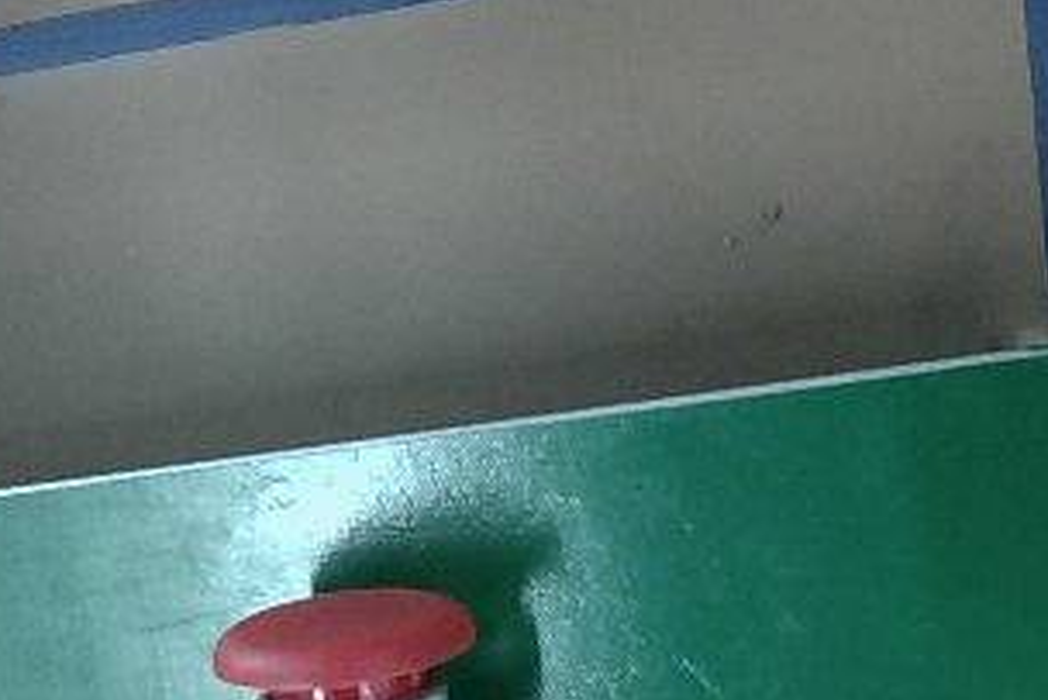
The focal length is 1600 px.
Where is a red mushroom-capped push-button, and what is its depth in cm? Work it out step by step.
Position in the image: (349, 653)
Edge pixels: (215, 653), (463, 653)
Size in pixels = 463 − 215 = 248 px
Actual size ≈ 3.8 cm
Depth = focal length × actual size / size in pixels = 1600 × 3.8 / 248 = 24.5 cm
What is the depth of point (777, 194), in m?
0.309
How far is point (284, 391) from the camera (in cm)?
33.5
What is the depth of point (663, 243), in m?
0.315
